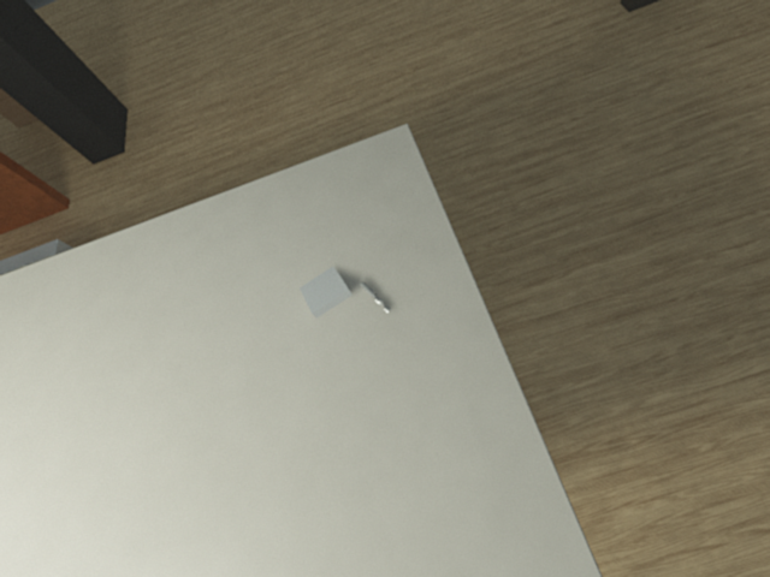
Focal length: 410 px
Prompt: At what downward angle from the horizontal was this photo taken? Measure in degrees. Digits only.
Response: 61

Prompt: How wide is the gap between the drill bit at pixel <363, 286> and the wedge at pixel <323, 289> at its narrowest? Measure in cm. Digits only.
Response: 2.0

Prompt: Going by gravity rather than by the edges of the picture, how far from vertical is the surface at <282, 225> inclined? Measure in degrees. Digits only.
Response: 90

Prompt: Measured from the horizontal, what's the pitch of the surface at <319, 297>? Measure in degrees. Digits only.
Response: 16

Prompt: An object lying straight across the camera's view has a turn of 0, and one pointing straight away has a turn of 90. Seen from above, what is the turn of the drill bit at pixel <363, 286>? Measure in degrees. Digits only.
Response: 49

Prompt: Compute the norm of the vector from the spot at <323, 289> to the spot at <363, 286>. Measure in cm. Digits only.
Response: 7.3

